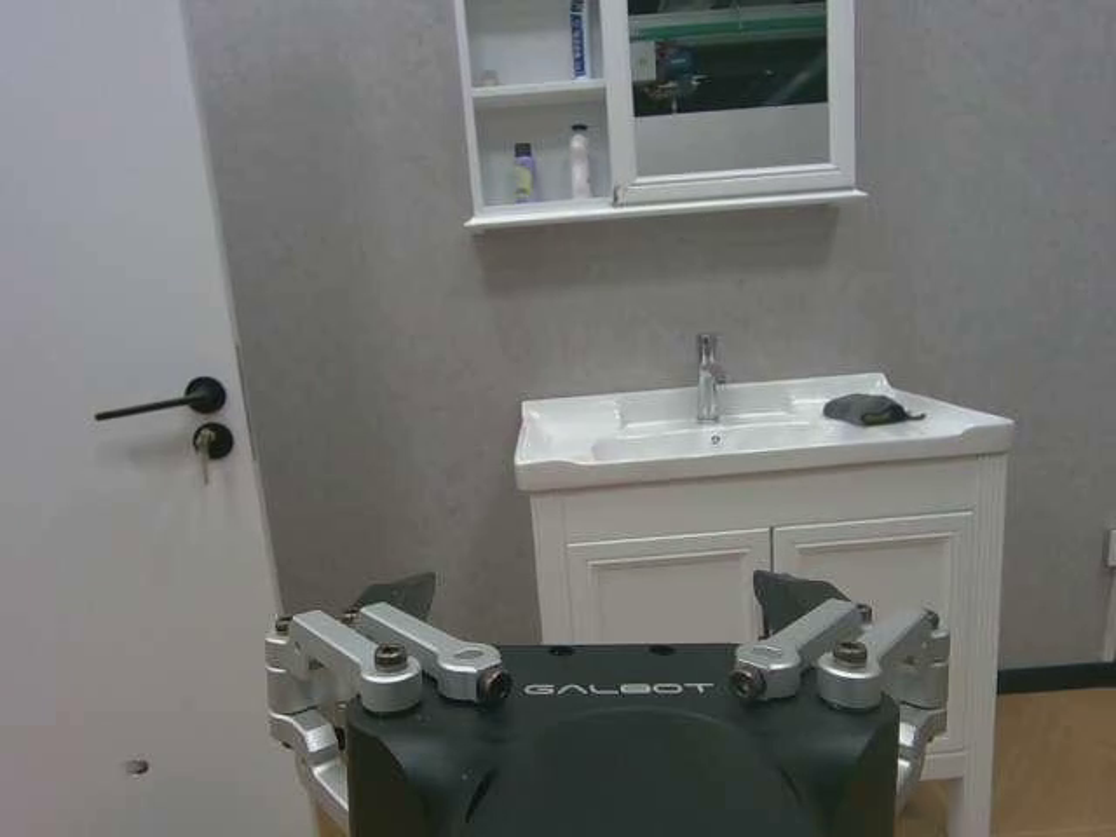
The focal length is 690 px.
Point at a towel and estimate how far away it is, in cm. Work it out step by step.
Pixel: (867, 410)
Opposite edges: (823, 409), (904, 409)
Apparent size = 904 - 823 = 81 px
Actual size ≈ 15.6 cm
Depth = focal length * actual size / apparent size = 690 * 15.6 / 81 = 132.9 cm
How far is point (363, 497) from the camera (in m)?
1.548
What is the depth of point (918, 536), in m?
1.104
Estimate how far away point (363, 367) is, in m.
1.495
